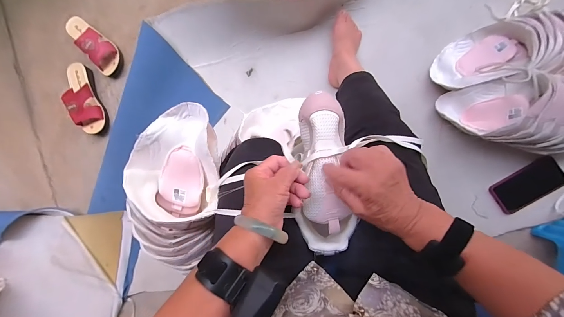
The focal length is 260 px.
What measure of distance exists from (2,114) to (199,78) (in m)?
0.729

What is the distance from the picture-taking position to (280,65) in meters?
0.759

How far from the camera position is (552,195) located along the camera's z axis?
661mm

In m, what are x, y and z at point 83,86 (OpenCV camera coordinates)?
(-0.593, -0.215, 0.788)

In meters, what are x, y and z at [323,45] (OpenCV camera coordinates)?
(0.119, -0.324, 0.753)

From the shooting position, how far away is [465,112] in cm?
65.4

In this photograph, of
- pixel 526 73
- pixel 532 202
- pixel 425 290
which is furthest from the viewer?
pixel 532 202

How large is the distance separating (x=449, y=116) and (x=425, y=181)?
1.240ft

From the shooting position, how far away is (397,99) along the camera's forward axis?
2.403 ft

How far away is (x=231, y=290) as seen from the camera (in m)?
0.267

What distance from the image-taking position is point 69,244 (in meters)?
0.768

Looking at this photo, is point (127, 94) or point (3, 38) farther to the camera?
point (3, 38)

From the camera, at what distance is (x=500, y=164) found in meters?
0.667

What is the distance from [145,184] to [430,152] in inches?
27.93

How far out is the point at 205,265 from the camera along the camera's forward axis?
275mm

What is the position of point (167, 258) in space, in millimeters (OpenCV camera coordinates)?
(-207, 181, 476)

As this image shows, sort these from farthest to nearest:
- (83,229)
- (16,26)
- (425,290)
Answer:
(16,26)
(83,229)
(425,290)

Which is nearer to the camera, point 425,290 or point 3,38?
point 425,290

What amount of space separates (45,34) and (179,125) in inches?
31.49

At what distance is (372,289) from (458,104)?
1.871ft

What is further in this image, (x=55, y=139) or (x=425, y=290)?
(x=55, y=139)

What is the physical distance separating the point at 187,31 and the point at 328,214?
2.276ft

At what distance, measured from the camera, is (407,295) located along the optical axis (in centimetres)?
31.4
